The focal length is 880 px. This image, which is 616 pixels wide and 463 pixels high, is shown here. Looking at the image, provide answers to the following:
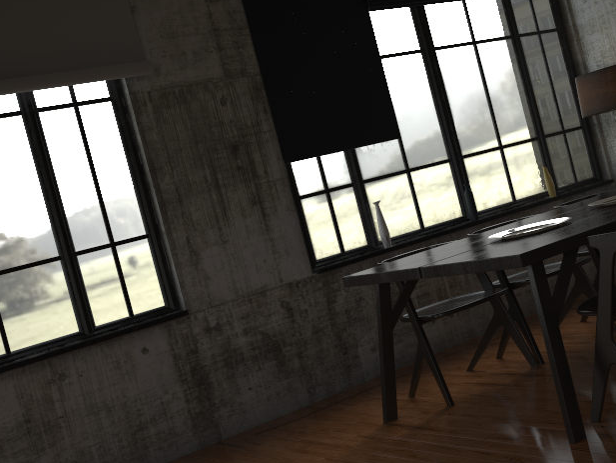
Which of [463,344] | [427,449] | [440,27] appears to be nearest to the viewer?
[427,449]

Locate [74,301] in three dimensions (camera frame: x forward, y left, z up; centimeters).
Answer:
(617, 162, -49)

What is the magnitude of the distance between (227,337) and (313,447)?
130 cm

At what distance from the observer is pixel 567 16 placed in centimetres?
913

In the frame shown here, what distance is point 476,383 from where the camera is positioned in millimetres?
6235

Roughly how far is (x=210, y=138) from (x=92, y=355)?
1850 mm

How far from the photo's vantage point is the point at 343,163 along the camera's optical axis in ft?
24.7

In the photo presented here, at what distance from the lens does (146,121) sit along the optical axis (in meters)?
6.51

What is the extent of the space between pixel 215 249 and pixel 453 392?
2.05m

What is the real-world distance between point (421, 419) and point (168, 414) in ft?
6.09

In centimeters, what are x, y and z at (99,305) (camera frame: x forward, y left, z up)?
(627, 148, -52)

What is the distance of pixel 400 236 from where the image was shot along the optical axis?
774cm

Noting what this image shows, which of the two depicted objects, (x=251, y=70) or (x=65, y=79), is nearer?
(x=65, y=79)

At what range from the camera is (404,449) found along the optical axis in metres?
5.13

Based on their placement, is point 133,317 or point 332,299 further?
point 332,299

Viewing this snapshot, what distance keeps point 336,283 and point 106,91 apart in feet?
7.74

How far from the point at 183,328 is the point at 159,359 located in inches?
11.3

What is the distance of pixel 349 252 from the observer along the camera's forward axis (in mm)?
7431

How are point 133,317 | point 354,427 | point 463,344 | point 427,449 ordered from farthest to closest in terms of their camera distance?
point 463,344 > point 133,317 > point 354,427 > point 427,449

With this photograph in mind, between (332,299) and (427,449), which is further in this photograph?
(332,299)

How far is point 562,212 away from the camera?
640 cm

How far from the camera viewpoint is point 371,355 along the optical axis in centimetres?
732

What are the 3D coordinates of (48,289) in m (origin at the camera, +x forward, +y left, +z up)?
(6.10, 1.78, -0.40)
